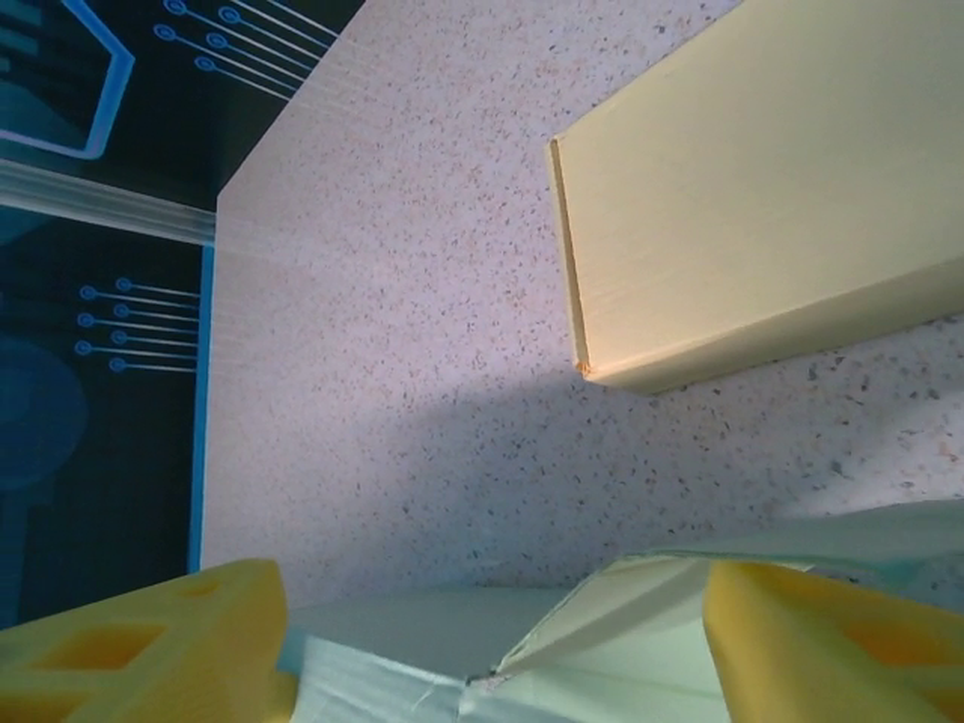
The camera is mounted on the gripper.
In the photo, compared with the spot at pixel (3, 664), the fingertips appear higher.
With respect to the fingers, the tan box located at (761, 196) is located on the right.
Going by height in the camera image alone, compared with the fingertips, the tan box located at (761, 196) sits higher.
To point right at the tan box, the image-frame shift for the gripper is up.
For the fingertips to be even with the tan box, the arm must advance 111mm.
